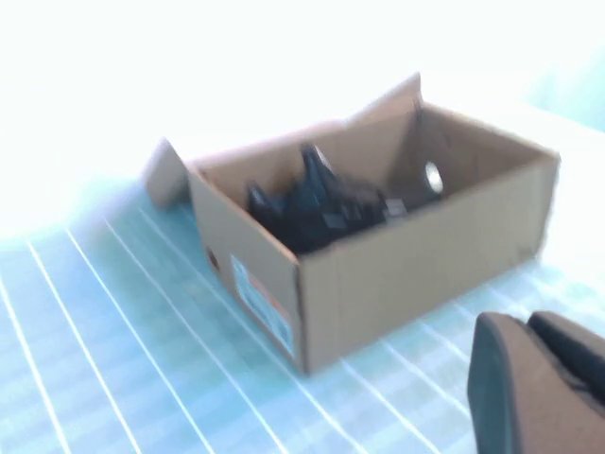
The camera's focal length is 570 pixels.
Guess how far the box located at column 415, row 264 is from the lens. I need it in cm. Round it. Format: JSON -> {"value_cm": 53}
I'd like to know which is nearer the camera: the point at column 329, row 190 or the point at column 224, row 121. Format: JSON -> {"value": "point at column 329, row 190"}
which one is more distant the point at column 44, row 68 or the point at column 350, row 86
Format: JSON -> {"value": "point at column 350, row 86"}
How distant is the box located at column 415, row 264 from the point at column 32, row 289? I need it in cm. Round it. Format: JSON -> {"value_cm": 44}
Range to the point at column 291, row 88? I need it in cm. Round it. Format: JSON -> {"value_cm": 82}
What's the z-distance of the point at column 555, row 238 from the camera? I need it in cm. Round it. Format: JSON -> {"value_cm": 68}
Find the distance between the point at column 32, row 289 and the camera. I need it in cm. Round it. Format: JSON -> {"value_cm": 67}
